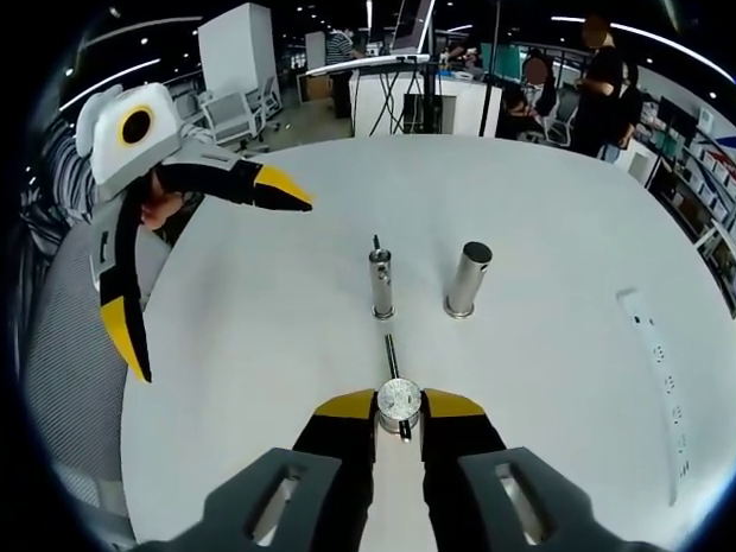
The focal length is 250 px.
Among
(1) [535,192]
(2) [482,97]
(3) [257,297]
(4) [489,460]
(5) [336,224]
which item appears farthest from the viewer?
(2) [482,97]

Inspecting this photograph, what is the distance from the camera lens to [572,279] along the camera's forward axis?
20.3 centimetres

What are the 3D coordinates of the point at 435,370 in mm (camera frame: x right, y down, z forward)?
(47, 68, 166)

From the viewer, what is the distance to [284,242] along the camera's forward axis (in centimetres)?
26.7

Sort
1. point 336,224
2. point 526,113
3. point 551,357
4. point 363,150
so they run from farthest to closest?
point 526,113 → point 363,150 → point 336,224 → point 551,357

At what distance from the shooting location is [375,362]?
175 millimetres

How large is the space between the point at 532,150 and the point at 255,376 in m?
0.647

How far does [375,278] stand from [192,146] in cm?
18.3

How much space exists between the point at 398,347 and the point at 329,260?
11.0 centimetres

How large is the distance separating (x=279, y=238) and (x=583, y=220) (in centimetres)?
42.4

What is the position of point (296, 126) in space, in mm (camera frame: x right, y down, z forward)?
(-1087, -2184, 3106)

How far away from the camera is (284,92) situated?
3607 mm

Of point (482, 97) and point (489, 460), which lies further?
point (482, 97)

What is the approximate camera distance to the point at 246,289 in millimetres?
229

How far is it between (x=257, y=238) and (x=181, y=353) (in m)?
0.159

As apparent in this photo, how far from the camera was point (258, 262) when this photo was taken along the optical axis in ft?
0.821

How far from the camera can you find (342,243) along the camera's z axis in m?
0.257

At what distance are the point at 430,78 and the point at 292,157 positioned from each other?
0.482m

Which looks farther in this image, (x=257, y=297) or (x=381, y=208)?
(x=381, y=208)

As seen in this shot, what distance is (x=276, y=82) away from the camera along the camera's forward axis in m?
3.029

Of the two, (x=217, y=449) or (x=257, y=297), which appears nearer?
(x=217, y=449)

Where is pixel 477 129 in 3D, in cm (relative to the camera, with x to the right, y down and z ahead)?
(86.4, -119.4, 164.3)

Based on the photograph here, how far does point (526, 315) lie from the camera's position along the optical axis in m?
0.185
